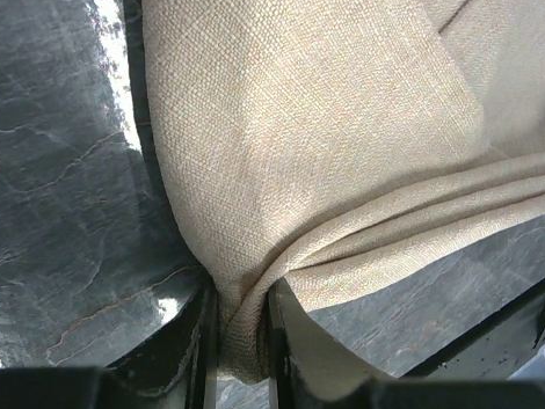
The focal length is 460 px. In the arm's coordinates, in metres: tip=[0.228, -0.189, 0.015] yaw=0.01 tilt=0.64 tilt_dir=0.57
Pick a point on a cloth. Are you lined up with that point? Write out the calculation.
Cloth: at (335, 124)
Spot straight below the gripper: (243, 286)
Error right in the image ~ 0.042 m
Error up in the image ~ 0.044 m
Image right, in the arm's axes = (cos(yaw), sin(yaw)) = (cos(0.01), sin(0.01)) = (1.000, 0.010)
Image up, in the arm's axes = (-sin(yaw), cos(yaw)) = (-0.010, 1.000)
Move = error right * image right + error up * image up = 0.042 * (1.000, 0.010) + 0.044 * (-0.010, 1.000) = (0.042, 0.044) m
Target = tip + move = (0.228, -0.189) + (0.042, 0.044) = (0.270, -0.145) m
Distance to move = sqrt(0.042**2 + 0.044**2) = 0.061 m
Lined up (within 0.02 m)? 0.061 >= 0.02, so no
